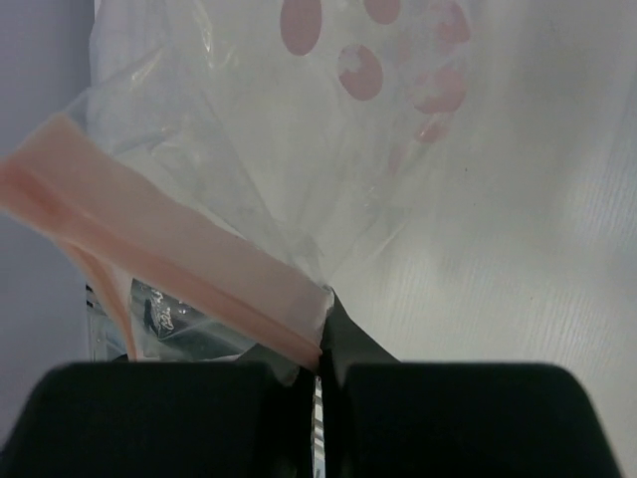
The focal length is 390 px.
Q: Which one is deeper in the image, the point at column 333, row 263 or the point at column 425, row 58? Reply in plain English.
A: That would be the point at column 333, row 263.
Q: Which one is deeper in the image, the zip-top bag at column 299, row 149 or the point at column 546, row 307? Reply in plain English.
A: That would be the zip-top bag at column 299, row 149.
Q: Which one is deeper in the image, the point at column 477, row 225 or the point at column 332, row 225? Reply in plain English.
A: That would be the point at column 332, row 225.
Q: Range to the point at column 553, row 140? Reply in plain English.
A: About 27.3 cm from the camera.
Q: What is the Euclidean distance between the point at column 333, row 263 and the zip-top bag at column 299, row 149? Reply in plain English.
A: ~11.7 cm
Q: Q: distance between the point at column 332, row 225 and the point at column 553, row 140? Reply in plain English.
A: They're about 19.5 cm apart.
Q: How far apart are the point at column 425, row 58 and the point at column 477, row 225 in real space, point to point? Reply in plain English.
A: They're about 13.9 cm apart.
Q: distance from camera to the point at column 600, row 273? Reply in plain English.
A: Its depth is about 27.2 cm.
